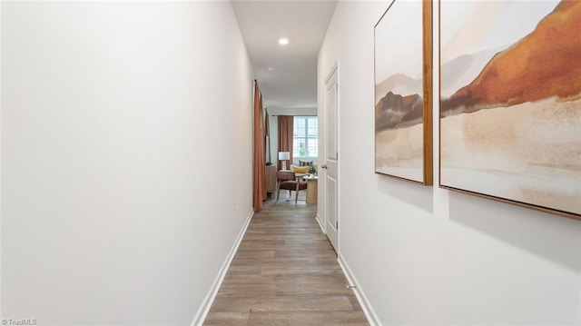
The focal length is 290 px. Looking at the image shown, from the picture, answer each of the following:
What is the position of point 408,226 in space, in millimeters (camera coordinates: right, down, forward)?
(548, 294, 1338)

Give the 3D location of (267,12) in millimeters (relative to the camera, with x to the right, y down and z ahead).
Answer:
(-252, -1643, 3156)

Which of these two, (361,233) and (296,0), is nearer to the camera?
(361,233)

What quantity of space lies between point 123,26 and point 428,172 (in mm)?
1223

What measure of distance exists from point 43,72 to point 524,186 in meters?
1.16

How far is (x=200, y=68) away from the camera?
1.87 metres

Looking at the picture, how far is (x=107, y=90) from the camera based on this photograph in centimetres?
89

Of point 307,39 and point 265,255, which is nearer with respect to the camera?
point 265,255

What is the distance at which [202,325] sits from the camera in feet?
5.87

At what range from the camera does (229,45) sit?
2.90 meters

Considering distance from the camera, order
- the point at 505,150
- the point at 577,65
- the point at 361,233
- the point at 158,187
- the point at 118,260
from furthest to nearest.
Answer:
the point at 361,233 > the point at 158,187 > the point at 118,260 > the point at 505,150 > the point at 577,65

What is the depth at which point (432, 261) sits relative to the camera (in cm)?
114

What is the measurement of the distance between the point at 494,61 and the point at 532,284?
0.57 metres

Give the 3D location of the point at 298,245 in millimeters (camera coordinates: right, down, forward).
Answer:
(89, 948, 3320)

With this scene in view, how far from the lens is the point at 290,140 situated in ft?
33.8

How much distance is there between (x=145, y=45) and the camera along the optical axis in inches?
44.9

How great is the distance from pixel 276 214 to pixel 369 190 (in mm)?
3193

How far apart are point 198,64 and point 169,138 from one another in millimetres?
682

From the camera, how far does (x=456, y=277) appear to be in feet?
3.25

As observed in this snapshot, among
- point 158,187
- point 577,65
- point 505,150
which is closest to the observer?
point 577,65

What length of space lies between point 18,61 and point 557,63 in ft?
3.73

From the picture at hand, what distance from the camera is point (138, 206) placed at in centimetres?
109

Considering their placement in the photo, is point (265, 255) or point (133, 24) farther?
point (265, 255)
